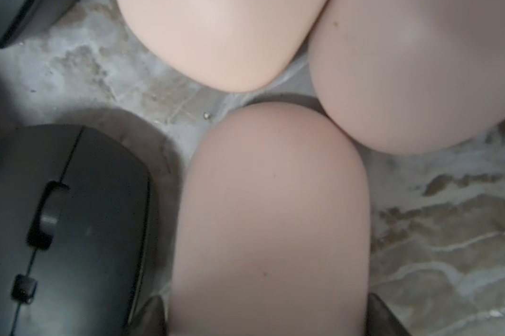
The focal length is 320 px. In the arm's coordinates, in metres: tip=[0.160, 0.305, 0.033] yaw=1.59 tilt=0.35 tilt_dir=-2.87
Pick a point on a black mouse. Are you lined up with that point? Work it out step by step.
Black mouse: at (42, 257)
Where the gripper would land: (271, 277)
Gap right in the picture ≈ -0.062 m
Gap up in the picture ≈ 0.018 m
Picture right, in the arm's axes = (cos(yaw), sin(yaw)) = (cos(1.59), sin(1.59)) = (-0.019, 1.000)
Picture up, in the arm's axes = (-sin(yaw), cos(yaw)) = (-1.000, -0.019)
Move = gap right · picture right + gap up · picture up = -0.062 · (-0.019, 1.000) + 0.018 · (-1.000, -0.019) = (-0.017, -0.062) m
New position = tip + move = (0.160, 0.305) + (-0.017, -0.062) = (0.143, 0.243) m
Distance to move = √((-0.017)² + (-0.062)²) = 0.064 m
Lined up (within 0.02 m)? 0.064 ≥ 0.02, so no
